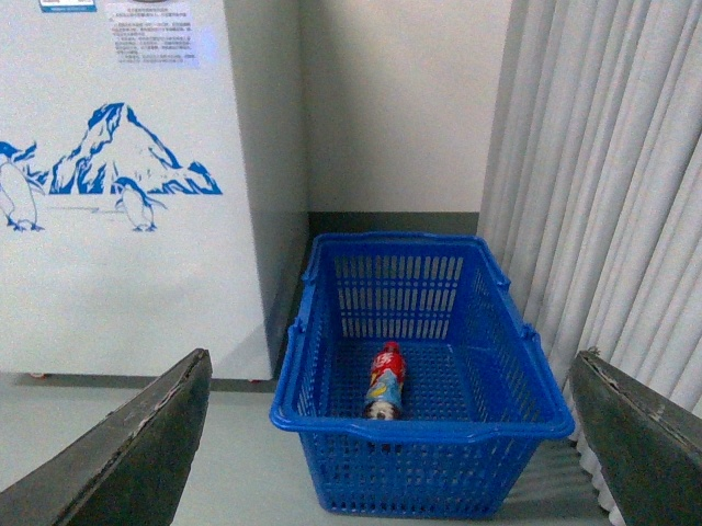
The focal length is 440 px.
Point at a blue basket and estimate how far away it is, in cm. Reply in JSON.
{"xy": [480, 397], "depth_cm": 74.5}
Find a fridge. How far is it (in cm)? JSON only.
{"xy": [155, 183], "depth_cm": 55.8}
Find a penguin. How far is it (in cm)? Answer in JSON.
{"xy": [18, 205], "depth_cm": 57.3}
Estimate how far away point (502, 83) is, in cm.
86.1
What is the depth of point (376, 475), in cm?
55.8
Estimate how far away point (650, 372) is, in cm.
49.4
